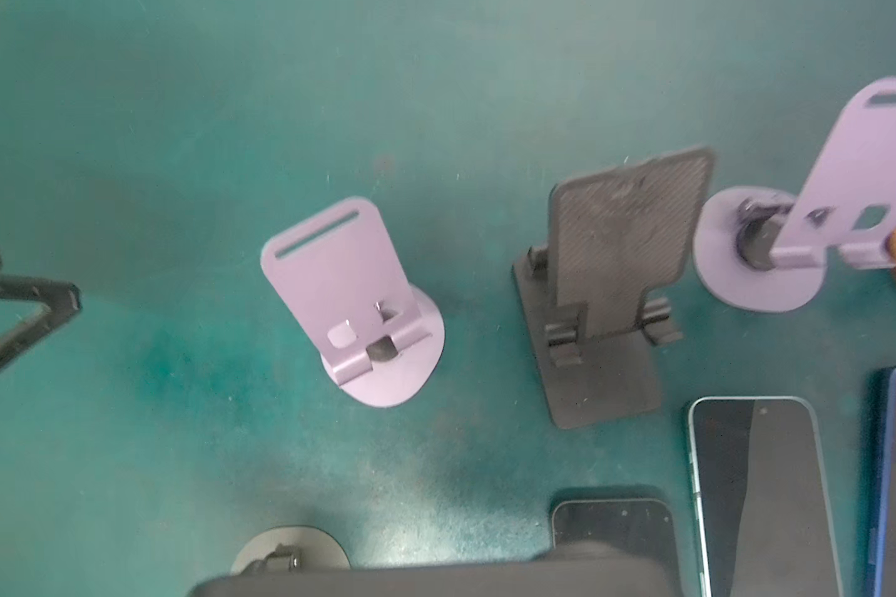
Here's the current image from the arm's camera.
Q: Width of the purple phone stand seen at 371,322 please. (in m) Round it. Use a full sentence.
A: The purple phone stand seen at 371,322 has a width of 0.06 m.
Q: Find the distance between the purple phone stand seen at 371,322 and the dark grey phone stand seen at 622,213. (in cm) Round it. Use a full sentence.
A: Measured in 3D, the distance from the purple phone stand seen at 371,322 to the dark grey phone stand seen at 622,213 is 13 cm.
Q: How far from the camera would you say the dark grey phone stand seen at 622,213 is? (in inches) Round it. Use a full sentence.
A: The estimated depth of the dark grey phone stand seen at 622,213 from the camera is 7 in.
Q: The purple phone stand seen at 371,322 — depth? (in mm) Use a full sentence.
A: The distance between the lens and the purple phone stand seen at 371,322 is 229 mm.
